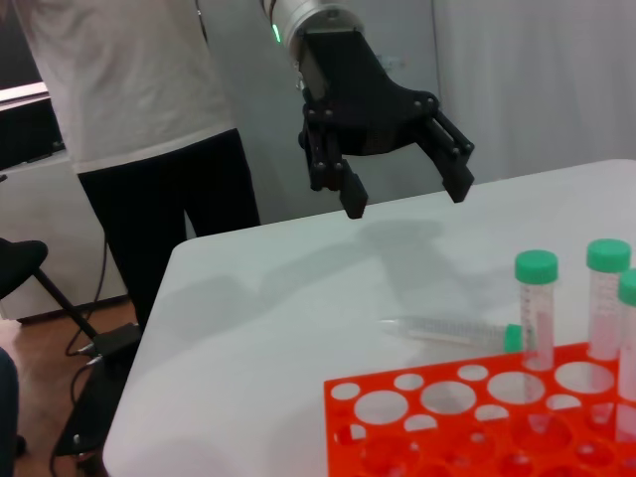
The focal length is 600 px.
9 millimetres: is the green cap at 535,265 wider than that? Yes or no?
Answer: Yes.
